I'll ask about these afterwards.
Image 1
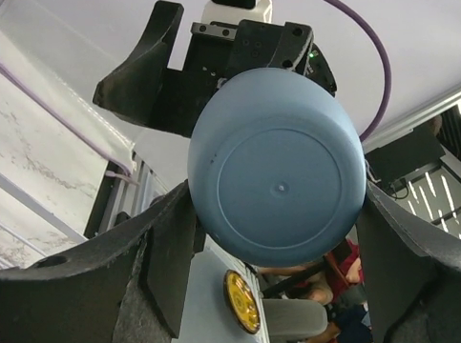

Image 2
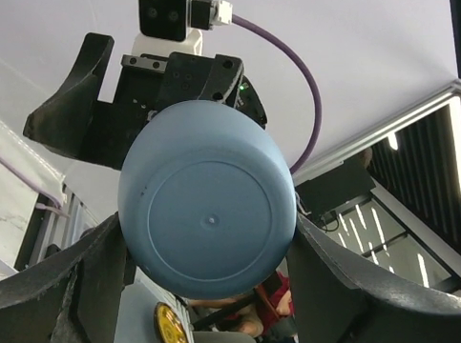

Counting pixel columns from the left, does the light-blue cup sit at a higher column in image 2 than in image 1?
No

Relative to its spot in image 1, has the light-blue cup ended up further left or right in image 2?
Left

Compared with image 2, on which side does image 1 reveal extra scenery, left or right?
Left

